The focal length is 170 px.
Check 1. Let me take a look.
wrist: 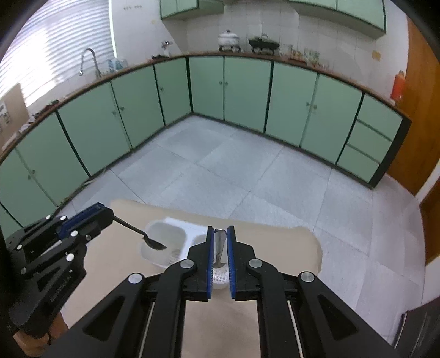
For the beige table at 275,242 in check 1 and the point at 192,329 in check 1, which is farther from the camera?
The beige table at 275,242 in check 1 is the farther one.

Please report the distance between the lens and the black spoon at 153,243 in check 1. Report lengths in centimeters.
The black spoon at 153,243 in check 1 sits about 24.5 centimetres away.

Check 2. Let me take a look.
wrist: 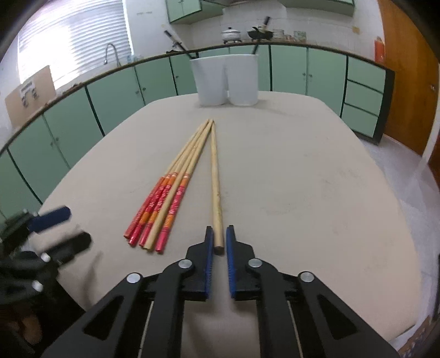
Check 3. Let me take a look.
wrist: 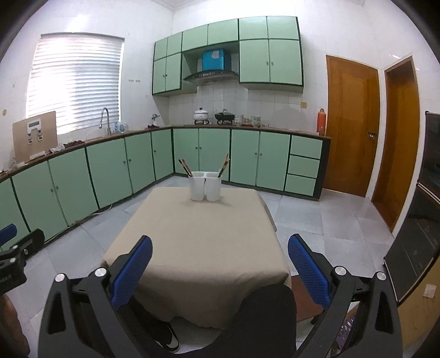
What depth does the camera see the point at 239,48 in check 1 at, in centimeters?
I'd estimate 129.4 centimetres.

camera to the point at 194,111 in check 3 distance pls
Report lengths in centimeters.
It's roughly 267.6 centimetres from the lens.

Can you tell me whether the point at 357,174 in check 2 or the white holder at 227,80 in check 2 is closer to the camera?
Closer: the point at 357,174 in check 2

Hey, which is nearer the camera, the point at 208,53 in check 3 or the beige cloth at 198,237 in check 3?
It's the beige cloth at 198,237 in check 3.

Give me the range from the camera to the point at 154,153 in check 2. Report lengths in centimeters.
I'd estimate 23.7 centimetres.

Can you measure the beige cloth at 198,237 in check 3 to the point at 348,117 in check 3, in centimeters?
About 247.0 centimetres.

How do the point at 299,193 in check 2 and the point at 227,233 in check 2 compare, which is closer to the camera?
Should be the point at 227,233 in check 2.

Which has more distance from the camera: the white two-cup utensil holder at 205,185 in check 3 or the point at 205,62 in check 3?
The point at 205,62 in check 3, I'd say.

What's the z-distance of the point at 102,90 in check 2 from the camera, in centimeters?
Around 99.6 centimetres.

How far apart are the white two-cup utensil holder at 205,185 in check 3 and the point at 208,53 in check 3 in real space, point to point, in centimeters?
They're about 225.5 centimetres apart.

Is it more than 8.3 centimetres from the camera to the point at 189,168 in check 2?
yes

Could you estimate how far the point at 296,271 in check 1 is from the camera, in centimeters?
The depth is 30.3 centimetres.

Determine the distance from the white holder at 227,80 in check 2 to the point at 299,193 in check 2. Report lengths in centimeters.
Around 30.6 centimetres, point to point.

